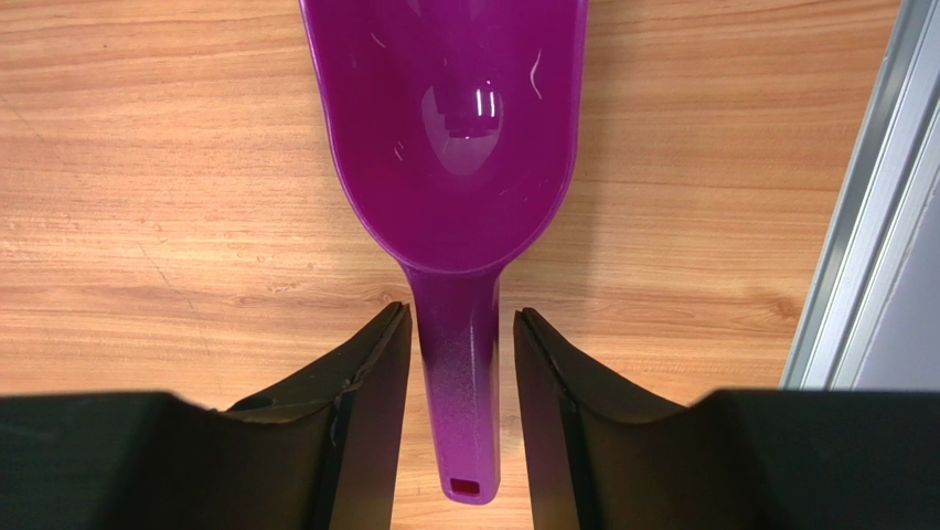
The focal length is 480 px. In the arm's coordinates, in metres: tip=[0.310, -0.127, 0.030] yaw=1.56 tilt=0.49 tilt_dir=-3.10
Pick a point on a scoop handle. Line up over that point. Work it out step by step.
Scoop handle: pixel (458, 313)
Going straight down, the gripper lands at: (461, 318)
Gap right in the image ≈ 0.000 m
Gap up in the image ≈ 0.012 m
Image right, in the arm's axes = (cos(yaw), sin(yaw)) = (cos(1.56), sin(1.56)) = (0.011, 1.000)
Image up, in the arm's axes = (-sin(yaw), cos(yaw)) = (-1.000, 0.011)
Move = gap right · image right + gap up · image up = 0.000 · (0.011, 1.000) + 0.012 · (-1.000, 0.011) = (-0.012, 0.000) m
New position = tip + move = (0.310, -0.127) + (-0.012, 0.000) = (0.298, -0.127) m
Length of the move = √((-0.012)² + 0.000²) = 0.012 m
Already lined up (within 0.02 m)? 0.012 < 0.02, so yes
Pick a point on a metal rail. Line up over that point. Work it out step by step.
Metal rail: pixel (873, 221)
Going straight down, the gripper lands at: (461, 318)
Gap right in the image ≈ 0.141 m
Gap up in the image ≈ 0.023 m
Image right, in the arm's axes = (cos(yaw), sin(yaw)) = (cos(1.56), sin(1.56)) = (0.011, 1.000)
Image up, in the arm's axes = (-sin(yaw), cos(yaw)) = (-1.000, 0.011)
Move = gap right · image right + gap up · image up = 0.141 · (0.011, 1.000) + 0.023 · (-1.000, 0.011) = (-0.021, 0.141) m
New position = tip + move = (0.310, -0.127) + (-0.021, 0.141) = (0.289, 0.014) m
Length of the move = √((-0.021)² + 0.141²) = 0.143 m
Already lined up (within 0.02 m)? 0.143 ≥ 0.02, so no
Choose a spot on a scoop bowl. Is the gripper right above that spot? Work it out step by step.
Scoop bowl: pixel (454, 122)
Going straight down, the gripper lands at: (461, 318)
Gap right in the image ≈ -0.002 m
Gap up in the image ≈ 0.059 m
Image right, in the arm's axes = (cos(yaw), sin(yaw)) = (cos(1.56), sin(1.56)) = (0.011, 1.000)
Image up, in the arm's axes = (-sin(yaw), cos(yaw)) = (-1.000, 0.011)
Move = gap right · image right + gap up · image up = -0.002 · (0.011, 1.000) + 0.059 · (-1.000, 0.011) = (-0.059, -0.001) m
New position = tip + move = (0.310, -0.127) + (-0.059, -0.001) = (0.251, -0.128) m
Length of the move = √((-0.059)² + (-0.001)²) = 0.059 m
Lined up (within 0.02 m)? 0.059 ≥ 0.02, so no
